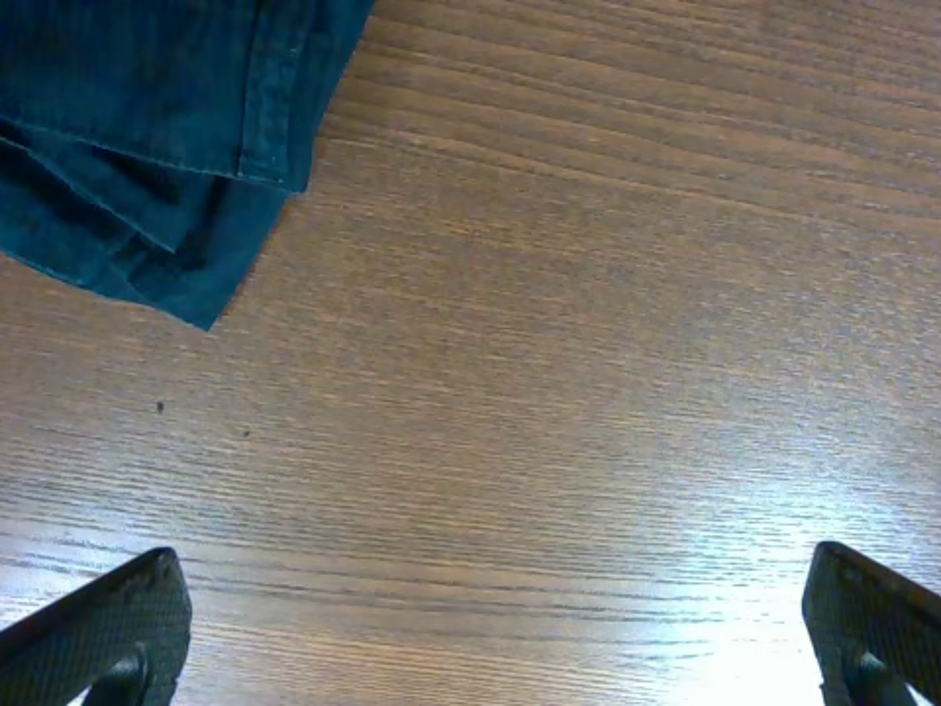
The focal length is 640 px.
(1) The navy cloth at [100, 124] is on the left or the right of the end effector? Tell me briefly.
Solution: My answer: left.
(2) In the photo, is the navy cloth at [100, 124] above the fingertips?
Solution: Yes.
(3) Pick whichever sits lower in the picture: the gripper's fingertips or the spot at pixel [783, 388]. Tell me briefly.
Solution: In the picture, the gripper's fingertips appear lower than the spot at pixel [783, 388].
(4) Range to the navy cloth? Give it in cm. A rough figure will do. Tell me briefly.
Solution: The depth is 16 centimeters.
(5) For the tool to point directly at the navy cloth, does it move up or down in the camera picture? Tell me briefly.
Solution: I'd say up.
